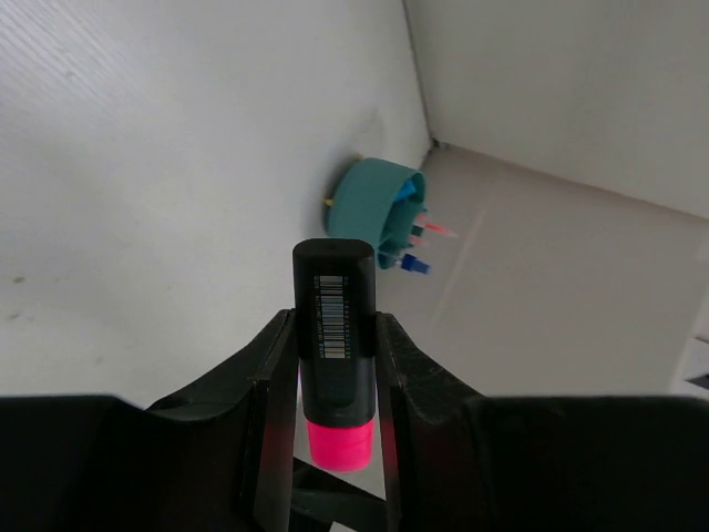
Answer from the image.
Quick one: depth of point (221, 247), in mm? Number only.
443
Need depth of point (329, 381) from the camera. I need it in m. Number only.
0.150
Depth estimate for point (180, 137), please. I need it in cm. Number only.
34.9
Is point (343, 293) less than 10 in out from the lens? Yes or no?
yes
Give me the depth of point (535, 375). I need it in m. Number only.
0.764
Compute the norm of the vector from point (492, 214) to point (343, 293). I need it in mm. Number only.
804
